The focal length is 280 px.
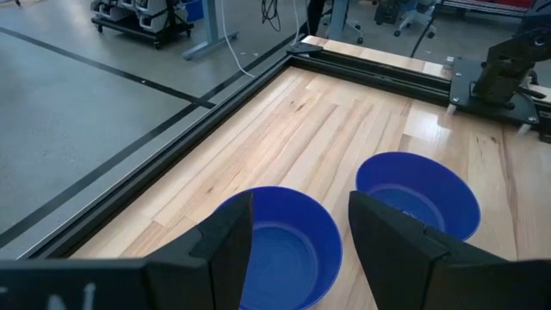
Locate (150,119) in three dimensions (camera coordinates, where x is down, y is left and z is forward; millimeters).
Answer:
(-257, 850, 1848)

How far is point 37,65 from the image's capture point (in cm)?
233.3

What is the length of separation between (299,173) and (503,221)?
9.37 inches

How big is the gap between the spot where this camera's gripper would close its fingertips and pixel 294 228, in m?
0.188

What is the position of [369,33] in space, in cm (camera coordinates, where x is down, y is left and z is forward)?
(-133.1, -97.9, 295.6)

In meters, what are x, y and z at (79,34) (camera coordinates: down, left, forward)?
(-1.278, 2.045, 2.843)

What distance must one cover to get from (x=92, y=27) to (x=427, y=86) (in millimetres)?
3579

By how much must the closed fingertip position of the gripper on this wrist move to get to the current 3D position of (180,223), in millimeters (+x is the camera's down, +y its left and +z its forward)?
(51, 114, 187)

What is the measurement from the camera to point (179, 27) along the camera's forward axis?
273.9 cm

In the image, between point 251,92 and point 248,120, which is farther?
point 251,92

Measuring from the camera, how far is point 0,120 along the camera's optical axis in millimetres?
1782

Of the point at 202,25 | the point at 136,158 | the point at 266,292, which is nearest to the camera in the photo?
the point at 266,292

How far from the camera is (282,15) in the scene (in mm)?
3412

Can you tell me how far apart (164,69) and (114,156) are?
1.089 meters

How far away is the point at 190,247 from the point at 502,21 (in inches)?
184.60

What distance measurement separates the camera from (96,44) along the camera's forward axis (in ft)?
8.780

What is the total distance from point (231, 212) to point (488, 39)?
391.7cm

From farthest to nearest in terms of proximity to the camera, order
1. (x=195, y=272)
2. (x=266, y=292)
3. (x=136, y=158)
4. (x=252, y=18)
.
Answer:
(x=252, y=18) → (x=136, y=158) → (x=266, y=292) → (x=195, y=272)

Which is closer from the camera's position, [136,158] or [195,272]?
[195,272]

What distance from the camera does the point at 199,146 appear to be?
15.26 inches

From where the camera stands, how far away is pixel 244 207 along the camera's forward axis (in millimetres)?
90

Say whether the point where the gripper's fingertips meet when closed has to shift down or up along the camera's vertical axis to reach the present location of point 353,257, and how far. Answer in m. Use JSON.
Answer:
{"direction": "down", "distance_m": 0.080}

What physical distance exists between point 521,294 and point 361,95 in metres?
0.496

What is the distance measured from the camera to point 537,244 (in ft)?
0.959

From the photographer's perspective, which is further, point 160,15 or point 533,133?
point 160,15

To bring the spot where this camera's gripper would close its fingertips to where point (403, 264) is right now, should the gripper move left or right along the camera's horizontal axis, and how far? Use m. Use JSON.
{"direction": "right", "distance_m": 0.021}

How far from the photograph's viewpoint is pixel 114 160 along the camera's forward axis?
1.562m
